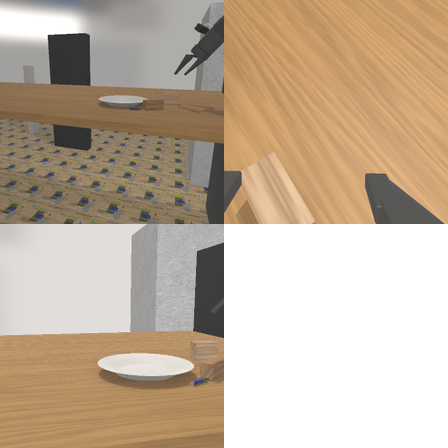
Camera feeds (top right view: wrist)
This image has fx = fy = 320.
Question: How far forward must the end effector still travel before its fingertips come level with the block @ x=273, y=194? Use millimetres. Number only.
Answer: 66

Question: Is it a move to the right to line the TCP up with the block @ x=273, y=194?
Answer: no

